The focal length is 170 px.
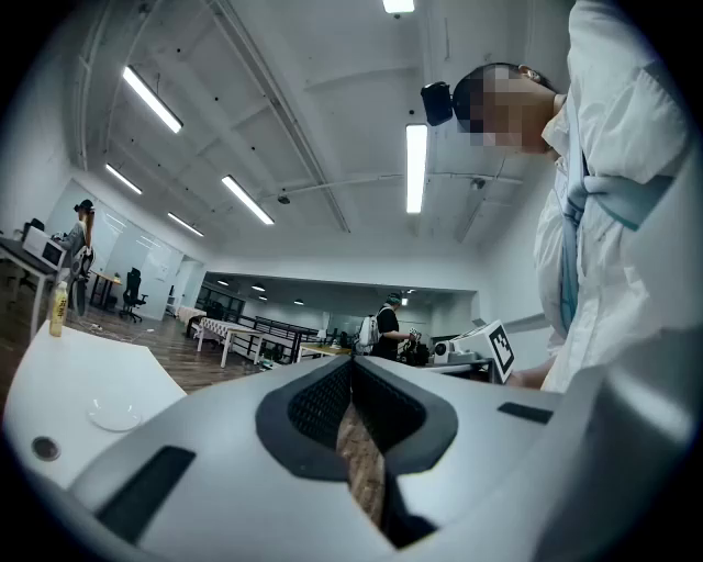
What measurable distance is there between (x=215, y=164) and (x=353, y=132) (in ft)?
9.430

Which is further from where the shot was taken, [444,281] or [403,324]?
[403,324]

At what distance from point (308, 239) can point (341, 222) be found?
1.059 m

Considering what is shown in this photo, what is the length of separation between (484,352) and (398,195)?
2.924 meters

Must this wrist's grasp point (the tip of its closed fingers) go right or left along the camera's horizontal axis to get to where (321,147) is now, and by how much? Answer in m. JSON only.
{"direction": "left", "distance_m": 0.436}

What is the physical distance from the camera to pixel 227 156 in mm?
2272

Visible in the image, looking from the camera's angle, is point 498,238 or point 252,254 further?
point 252,254

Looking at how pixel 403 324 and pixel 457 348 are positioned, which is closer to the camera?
pixel 457 348

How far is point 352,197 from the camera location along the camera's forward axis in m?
2.797

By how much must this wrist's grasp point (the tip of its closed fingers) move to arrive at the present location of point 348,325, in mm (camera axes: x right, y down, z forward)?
(-80, 1364, 4766)

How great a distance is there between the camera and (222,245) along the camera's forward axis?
16.781ft

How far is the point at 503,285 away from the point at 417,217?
1.796m

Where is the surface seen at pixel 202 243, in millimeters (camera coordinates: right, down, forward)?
(-4979, -1182, 4439)

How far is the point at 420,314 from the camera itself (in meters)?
5.111

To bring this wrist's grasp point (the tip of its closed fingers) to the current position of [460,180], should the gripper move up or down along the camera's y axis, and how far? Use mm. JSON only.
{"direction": "up", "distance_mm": 1444}

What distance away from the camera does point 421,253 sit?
3.106 m

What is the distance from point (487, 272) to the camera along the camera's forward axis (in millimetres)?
2535

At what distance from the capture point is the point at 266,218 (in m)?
2.705

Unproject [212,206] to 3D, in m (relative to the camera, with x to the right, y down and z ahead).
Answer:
(-3.873, -2.002, 3.653)

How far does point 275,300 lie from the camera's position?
201.01 inches

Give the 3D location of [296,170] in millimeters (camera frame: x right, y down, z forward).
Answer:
(-969, -1898, 2557)

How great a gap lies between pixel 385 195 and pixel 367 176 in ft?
1.513

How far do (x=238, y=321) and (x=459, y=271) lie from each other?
5.992m

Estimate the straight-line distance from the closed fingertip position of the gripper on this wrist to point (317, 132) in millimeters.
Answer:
2668

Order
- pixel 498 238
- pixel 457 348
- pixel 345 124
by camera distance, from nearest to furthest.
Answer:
pixel 457 348 < pixel 345 124 < pixel 498 238

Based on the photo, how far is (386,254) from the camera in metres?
3.319

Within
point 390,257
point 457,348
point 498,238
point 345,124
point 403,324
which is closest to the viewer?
point 457,348
